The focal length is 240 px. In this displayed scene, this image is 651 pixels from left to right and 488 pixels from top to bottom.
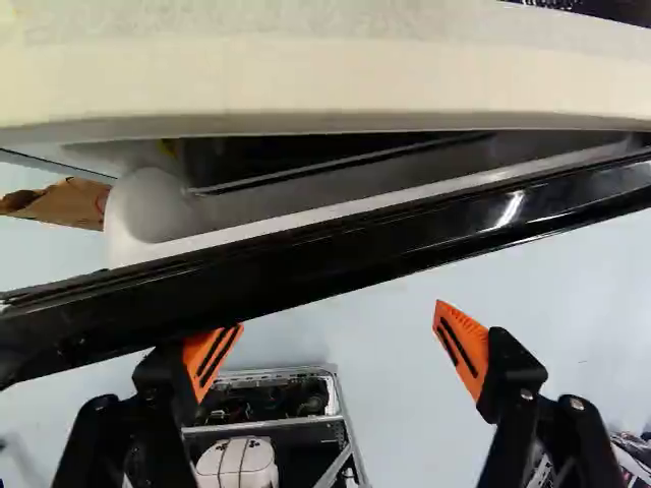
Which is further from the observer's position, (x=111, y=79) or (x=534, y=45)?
(x=534, y=45)

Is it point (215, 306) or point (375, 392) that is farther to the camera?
point (375, 392)

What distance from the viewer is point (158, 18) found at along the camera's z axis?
3.60 inches

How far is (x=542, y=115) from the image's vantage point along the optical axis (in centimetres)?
12.0

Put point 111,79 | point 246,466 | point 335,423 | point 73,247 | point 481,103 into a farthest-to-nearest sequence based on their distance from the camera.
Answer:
point 73,247, point 335,423, point 246,466, point 481,103, point 111,79

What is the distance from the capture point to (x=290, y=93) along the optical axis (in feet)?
0.322

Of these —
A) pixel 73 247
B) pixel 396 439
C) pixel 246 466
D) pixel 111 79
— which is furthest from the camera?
pixel 396 439

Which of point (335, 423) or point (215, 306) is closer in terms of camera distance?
point (215, 306)

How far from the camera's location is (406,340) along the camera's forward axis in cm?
100.4

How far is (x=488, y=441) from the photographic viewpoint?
1.128 m

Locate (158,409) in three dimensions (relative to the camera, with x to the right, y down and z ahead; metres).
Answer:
(-0.074, 0.064, 0.099)

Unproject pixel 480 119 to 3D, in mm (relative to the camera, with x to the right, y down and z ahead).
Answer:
(71, -66, 118)

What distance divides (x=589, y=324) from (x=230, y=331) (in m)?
1.638

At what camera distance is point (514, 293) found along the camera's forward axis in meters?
1.053

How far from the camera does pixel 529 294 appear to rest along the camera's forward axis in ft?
3.497

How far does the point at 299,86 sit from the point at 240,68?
24mm

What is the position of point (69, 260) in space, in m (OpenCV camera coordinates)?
(-0.894, 0.020, 0.793)

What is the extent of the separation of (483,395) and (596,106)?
0.161 metres

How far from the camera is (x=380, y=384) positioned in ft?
3.315

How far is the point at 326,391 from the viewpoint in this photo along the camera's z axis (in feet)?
2.831

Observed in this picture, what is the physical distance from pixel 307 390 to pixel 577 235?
1320 millimetres

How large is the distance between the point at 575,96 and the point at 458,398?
126.9cm

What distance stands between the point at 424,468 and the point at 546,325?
0.857 metres
